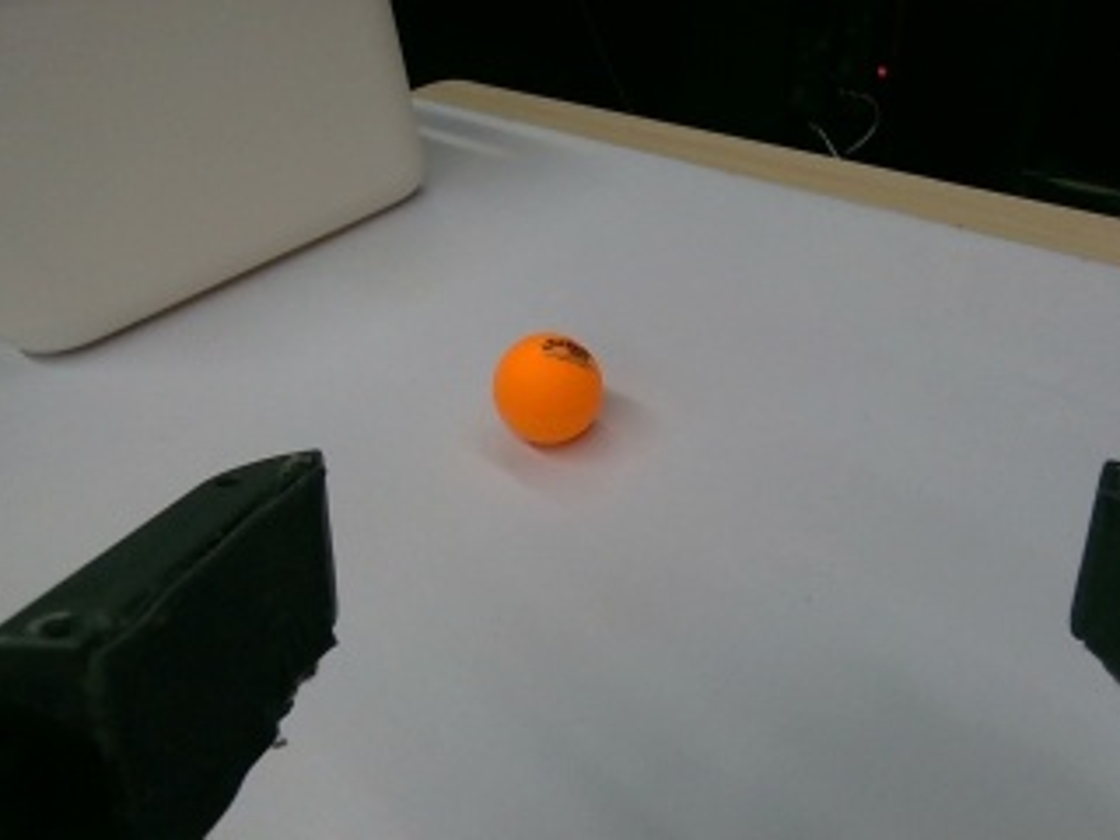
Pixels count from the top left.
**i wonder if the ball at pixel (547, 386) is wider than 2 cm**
yes

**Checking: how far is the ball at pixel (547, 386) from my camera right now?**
26.1 cm

